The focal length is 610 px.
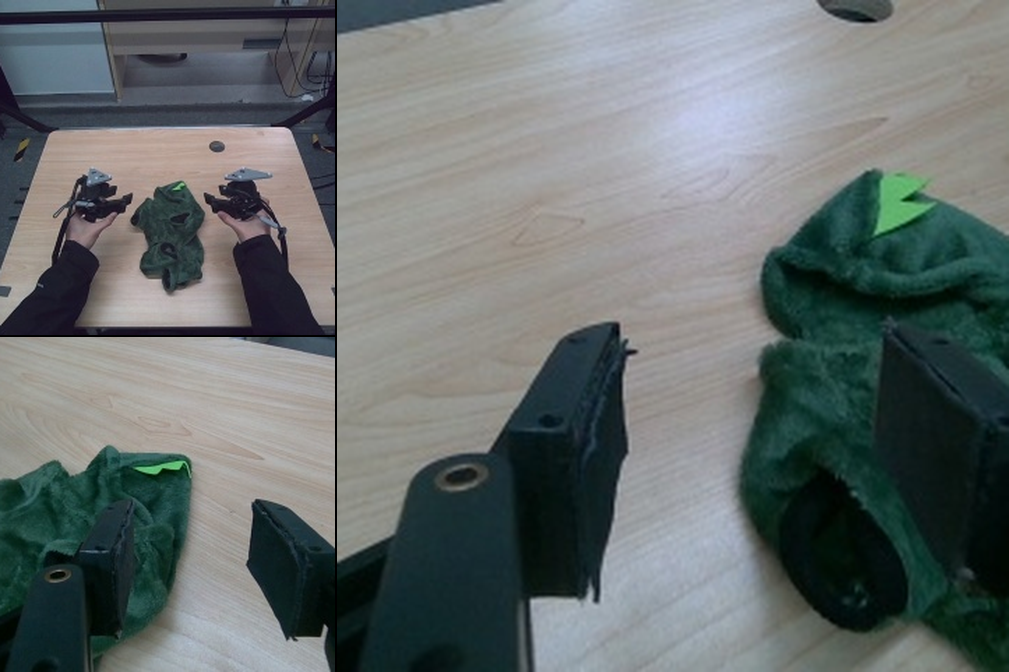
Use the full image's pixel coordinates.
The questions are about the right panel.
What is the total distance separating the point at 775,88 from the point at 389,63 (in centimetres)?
20.4

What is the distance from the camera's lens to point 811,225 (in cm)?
24.8

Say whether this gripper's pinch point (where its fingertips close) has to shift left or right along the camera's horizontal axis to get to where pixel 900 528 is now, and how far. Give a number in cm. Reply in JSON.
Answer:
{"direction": "right", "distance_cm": 4.7}

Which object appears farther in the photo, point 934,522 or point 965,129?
point 965,129

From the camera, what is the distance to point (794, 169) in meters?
0.287

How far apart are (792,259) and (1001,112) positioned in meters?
0.183

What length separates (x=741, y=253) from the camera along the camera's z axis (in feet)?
0.837

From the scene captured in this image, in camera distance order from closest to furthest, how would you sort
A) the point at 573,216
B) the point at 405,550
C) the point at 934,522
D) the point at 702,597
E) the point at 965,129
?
the point at 405,550 < the point at 934,522 < the point at 702,597 < the point at 573,216 < the point at 965,129

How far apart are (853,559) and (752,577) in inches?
1.47

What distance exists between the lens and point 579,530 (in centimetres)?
7.4

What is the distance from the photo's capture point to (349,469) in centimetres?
19.6

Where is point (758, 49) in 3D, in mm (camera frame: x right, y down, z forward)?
(49, -164, 344)

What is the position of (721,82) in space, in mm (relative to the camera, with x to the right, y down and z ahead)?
(26, -136, 324)

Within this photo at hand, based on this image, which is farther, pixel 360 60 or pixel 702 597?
pixel 360 60

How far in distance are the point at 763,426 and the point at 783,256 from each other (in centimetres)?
7.2

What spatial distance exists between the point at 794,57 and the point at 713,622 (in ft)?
0.978

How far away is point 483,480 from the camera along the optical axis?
6.8 centimetres

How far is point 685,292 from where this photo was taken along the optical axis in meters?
0.242

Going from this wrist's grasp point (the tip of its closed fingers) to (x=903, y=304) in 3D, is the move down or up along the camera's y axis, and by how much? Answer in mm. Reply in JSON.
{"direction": "up", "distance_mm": 20}

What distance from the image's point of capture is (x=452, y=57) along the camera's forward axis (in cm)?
32.4

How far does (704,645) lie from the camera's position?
0.171 meters

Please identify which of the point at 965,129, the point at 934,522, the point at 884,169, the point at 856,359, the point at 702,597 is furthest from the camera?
the point at 965,129

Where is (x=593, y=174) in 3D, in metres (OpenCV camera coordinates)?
(-0.036, -0.073, 0.278)

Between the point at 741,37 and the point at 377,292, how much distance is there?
247 millimetres

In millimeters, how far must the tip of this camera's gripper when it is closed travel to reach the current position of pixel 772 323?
126

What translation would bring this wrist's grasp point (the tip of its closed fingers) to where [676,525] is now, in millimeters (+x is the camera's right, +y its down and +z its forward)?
(-11, 52, 77)

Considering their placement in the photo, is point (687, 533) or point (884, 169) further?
point (884, 169)
